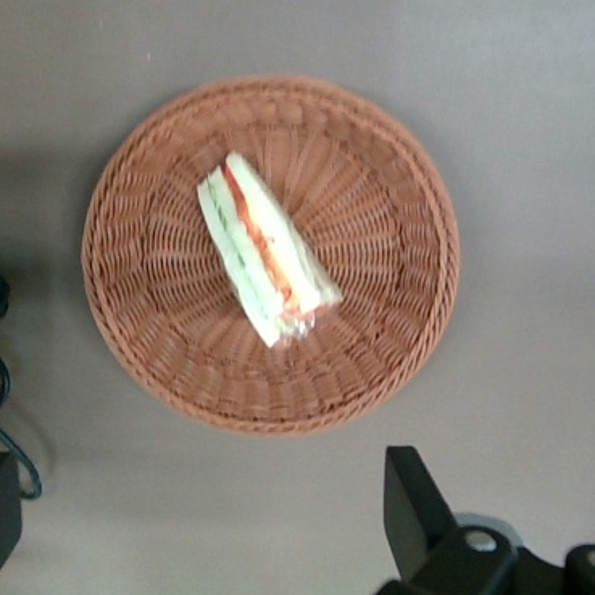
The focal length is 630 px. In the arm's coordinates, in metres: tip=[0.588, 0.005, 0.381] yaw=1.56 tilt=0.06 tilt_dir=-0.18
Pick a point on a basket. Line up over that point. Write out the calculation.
Basket: at (361, 192)
Going straight down, the gripper lands at: (274, 224)
Gap right in the picture ≈ 0.071 m
Gap up in the picture ≈ 0.016 m
Picture right, in the arm's axes = (cos(yaw), sin(yaw)) = (cos(1.56), sin(1.56)) = (0.011, 1.000)
Picture up, in the arm's axes = (-sin(yaw), cos(yaw)) = (-1.000, 0.011)
Move = gap right × picture right + gap up × picture up = 0.071 × (0.011, 1.000) + 0.016 × (-1.000, 0.011) = (-0.015, 0.071) m
New position = tip + move = (0.588, 0.005) + (-0.015, 0.071) = (0.573, 0.076) m
Distance to move = √((-0.015)² + 0.071²) = 0.073 m
Already lined up (within 0.02 m)? 0.073 ≥ 0.02, so no
